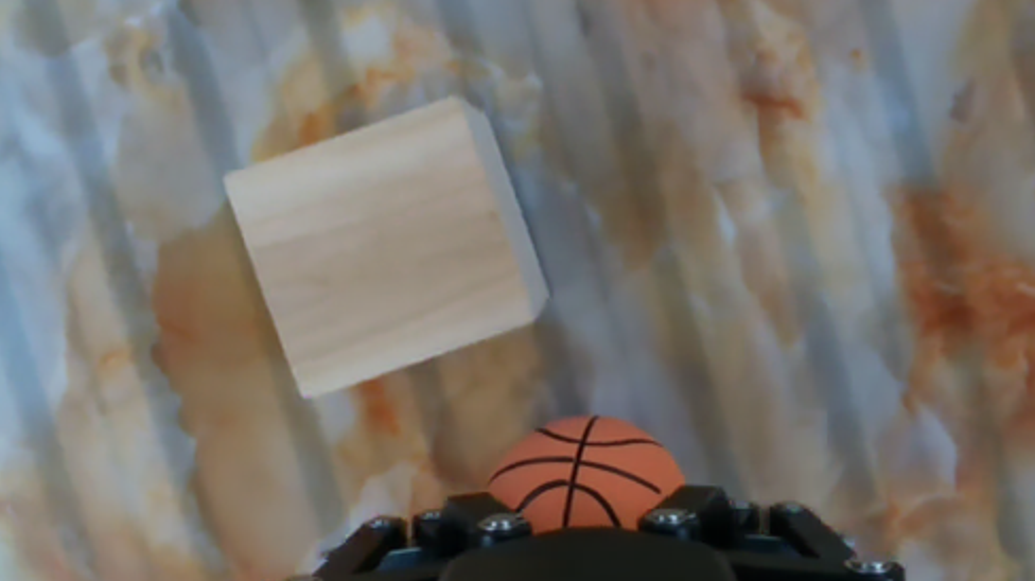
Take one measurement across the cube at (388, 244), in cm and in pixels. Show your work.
Real size ≈ 5.8 cm
Edge pixels: (350, 134), (427, 356)
Apparent size = √((427 − 350)² + (356 − 134)²) = 235 px
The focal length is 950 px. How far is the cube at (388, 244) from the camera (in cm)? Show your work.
Distance from the camera = focal length × real size ÷ apparent size = 950 × 5.8 ÷ 235 = 23.4 cm
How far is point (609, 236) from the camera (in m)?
0.294
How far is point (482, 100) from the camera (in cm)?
29.3
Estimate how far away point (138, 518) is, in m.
0.304
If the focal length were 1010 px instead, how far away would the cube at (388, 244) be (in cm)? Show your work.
Distance from the camera = focal length × real size ÷ apparent size = 1010 × 5.8 ÷ 235 = 24.9 cm
